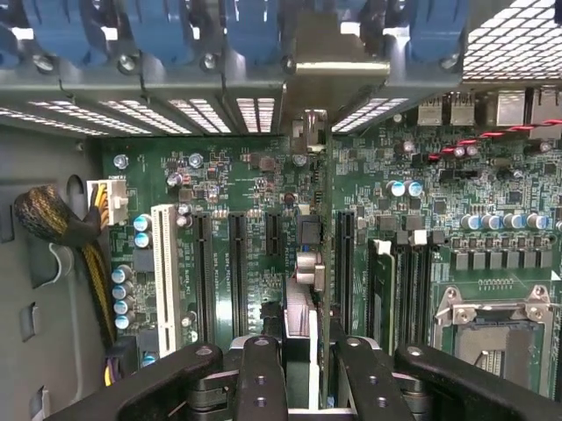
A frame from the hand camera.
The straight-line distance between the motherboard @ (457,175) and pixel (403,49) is 0.124 metres.
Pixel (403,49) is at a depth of 0.087 metres.
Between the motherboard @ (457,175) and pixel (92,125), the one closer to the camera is pixel (92,125).
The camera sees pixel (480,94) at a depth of 0.179 metres.
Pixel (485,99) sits 0.180 metres from the camera.
